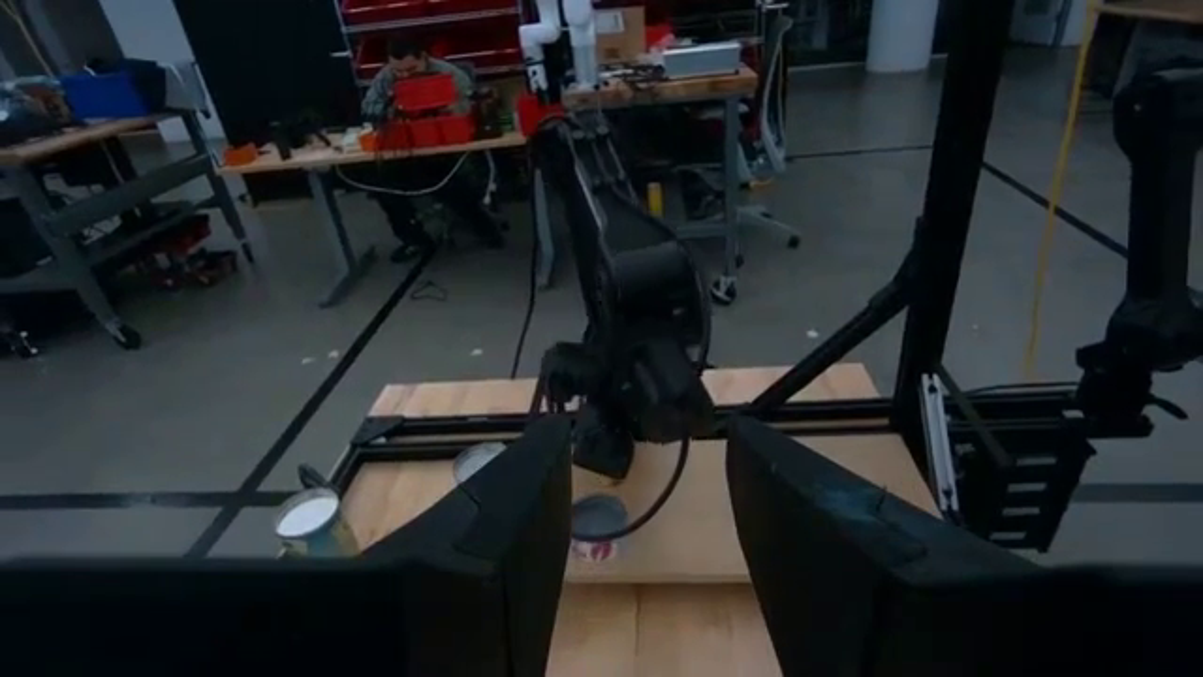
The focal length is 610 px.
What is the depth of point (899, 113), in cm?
491.6
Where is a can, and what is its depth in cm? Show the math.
Position in the image: (314, 535)
Opposite edges: (275, 521), (344, 521)
Apparent size = 344 - 275 = 69 px
Physical size: about 7.0 cm
Depth = focal length * physical size / apparent size = 610 * 7.0 / 69 = 61.9 cm
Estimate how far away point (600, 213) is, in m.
0.524
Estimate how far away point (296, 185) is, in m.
4.858
